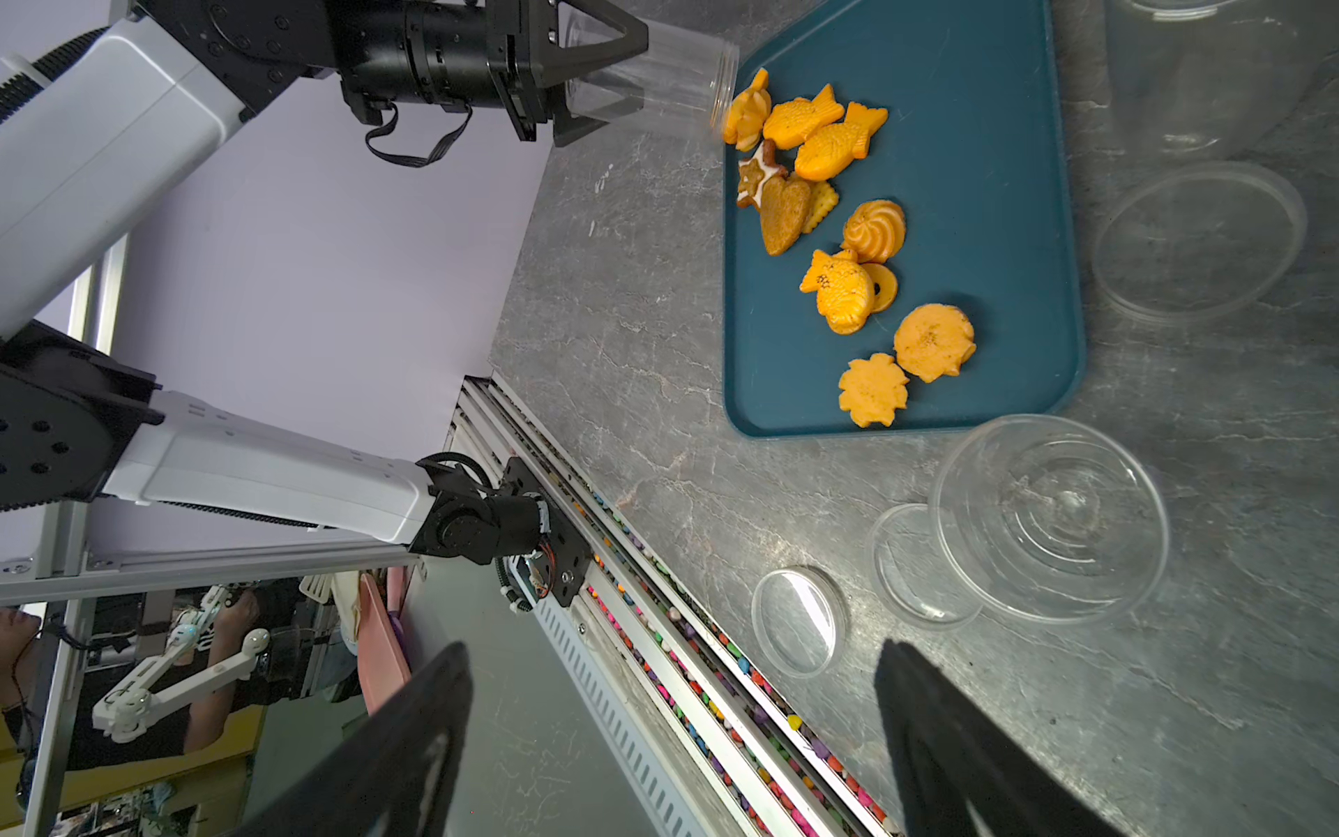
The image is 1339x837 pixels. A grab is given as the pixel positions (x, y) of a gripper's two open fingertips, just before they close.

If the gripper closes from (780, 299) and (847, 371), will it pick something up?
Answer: No

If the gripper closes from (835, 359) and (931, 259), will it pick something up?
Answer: No

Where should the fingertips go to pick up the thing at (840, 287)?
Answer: [[814, 321], [923, 221]]

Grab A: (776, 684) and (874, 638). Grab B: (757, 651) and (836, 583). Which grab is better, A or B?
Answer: B

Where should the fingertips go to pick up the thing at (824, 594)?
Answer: [[770, 555], [824, 694]]

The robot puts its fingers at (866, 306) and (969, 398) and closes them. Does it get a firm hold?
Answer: No

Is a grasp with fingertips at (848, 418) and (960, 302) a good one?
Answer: Yes

